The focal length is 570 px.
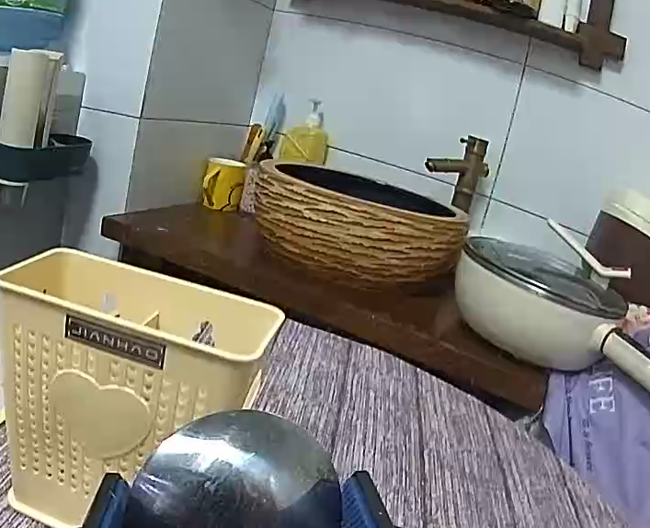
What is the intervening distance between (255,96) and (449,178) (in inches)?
19.36

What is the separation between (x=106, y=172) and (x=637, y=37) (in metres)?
1.12

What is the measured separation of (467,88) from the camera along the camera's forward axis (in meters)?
1.14

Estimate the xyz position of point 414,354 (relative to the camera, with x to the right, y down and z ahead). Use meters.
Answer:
(0.126, 0.124, 0.782)

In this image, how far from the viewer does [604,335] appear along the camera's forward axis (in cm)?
71.3

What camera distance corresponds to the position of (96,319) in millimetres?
243

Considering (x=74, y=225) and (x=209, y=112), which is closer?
(x=74, y=225)

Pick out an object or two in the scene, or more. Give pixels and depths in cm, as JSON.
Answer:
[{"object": "steel spoon", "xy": [234, 510], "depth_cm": 10.0}, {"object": "cream plastic utensil holder", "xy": [114, 382], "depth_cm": 25.1}, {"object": "striped purple cloth", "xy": [418, 463], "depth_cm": 47.1}]

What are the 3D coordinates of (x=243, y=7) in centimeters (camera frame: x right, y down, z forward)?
(-15.8, -56.6, 114.8)

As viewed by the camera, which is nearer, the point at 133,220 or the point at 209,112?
the point at 133,220

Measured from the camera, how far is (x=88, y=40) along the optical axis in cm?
99.0

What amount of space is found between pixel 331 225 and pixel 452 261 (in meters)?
0.23

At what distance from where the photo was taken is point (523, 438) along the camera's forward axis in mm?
563

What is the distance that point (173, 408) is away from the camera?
0.821 ft

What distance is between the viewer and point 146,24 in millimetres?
939

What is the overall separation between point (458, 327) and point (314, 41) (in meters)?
0.75

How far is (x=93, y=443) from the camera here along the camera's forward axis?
26.4 centimetres

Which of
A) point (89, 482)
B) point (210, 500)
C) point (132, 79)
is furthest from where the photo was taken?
point (132, 79)
